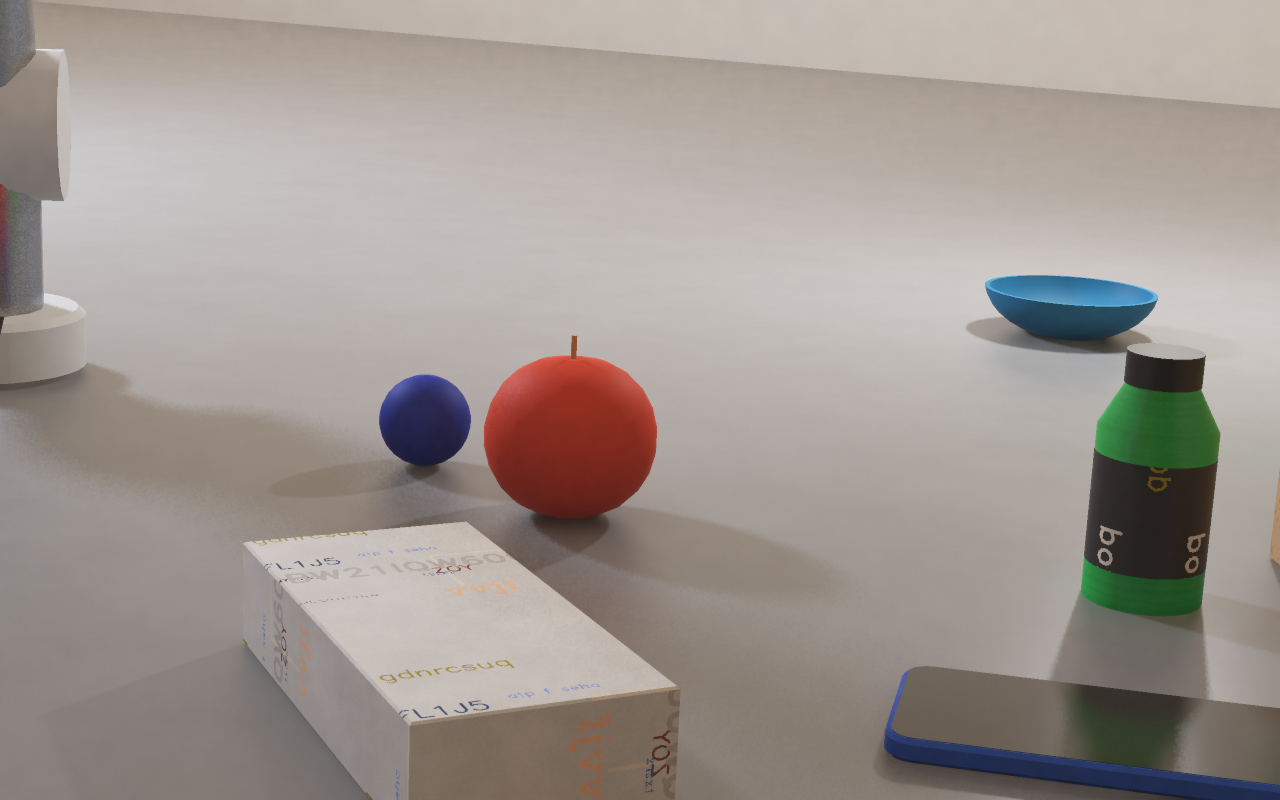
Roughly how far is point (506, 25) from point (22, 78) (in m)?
2.847

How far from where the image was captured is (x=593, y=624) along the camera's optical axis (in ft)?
2.175

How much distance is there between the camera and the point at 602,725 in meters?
0.605

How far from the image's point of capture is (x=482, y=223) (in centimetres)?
171.2

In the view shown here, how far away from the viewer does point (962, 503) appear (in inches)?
37.64

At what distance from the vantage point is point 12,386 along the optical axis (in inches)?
42.86

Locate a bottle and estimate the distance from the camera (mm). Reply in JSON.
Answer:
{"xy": [1152, 487], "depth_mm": 800}

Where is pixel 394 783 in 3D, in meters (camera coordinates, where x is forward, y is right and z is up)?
(0.593, -0.070, -0.109)

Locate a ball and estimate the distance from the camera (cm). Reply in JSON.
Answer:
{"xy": [425, 420], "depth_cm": 95.5}

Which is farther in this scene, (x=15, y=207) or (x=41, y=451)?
(x=15, y=207)

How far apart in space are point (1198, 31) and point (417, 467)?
2.510 meters

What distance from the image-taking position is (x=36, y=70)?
3.523 feet

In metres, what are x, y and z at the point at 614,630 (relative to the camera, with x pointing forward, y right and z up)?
(0.769, -0.009, -0.085)

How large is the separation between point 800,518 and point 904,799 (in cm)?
29.6

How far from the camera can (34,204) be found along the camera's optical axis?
110.4 centimetres

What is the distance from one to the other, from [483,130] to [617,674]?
182.2cm

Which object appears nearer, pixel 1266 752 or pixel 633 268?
pixel 1266 752

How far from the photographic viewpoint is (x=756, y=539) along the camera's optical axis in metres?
0.888

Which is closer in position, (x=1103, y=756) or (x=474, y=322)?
(x=1103, y=756)
